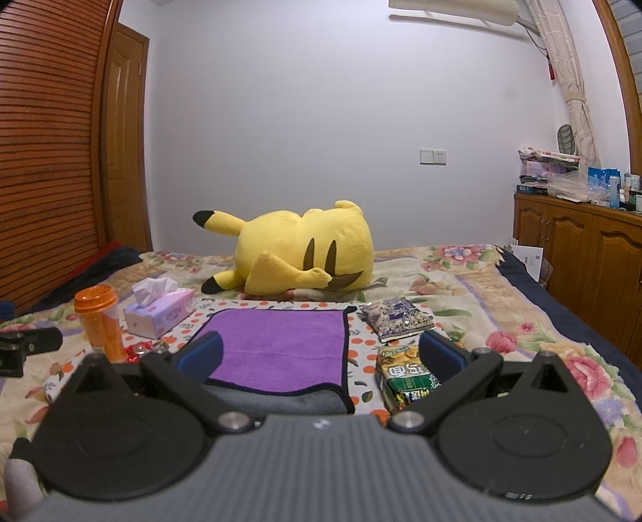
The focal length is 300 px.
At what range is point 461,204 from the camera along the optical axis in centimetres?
172.2

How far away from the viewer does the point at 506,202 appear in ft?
5.487

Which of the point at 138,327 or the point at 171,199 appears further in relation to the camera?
the point at 171,199

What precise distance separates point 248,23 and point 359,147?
1.223m

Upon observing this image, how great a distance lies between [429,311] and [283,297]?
0.373 m

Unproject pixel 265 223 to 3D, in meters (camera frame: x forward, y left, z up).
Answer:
(0.803, 0.158, 0.112)

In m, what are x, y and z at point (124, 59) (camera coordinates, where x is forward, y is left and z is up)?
(1.356, 1.387, 1.438)

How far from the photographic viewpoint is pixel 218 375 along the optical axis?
411 mm

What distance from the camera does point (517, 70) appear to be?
1397mm

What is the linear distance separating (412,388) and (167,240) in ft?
6.940

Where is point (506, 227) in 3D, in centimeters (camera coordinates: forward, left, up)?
(171.7, -124.4, 24.3)

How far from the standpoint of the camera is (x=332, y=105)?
164.8cm

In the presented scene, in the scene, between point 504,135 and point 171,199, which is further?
point 171,199

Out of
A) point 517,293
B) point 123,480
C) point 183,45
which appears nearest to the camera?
point 123,480

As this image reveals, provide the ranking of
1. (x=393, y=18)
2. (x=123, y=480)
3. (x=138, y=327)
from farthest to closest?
(x=393, y=18), (x=138, y=327), (x=123, y=480)

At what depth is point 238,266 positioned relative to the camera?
0.816 m

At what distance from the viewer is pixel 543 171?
1.331m

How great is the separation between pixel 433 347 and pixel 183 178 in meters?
2.116

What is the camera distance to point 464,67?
1468mm

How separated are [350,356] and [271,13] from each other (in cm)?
216.9

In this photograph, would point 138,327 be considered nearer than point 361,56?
Yes

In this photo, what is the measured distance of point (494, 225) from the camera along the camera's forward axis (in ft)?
5.662

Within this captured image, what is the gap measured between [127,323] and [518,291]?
99.9cm
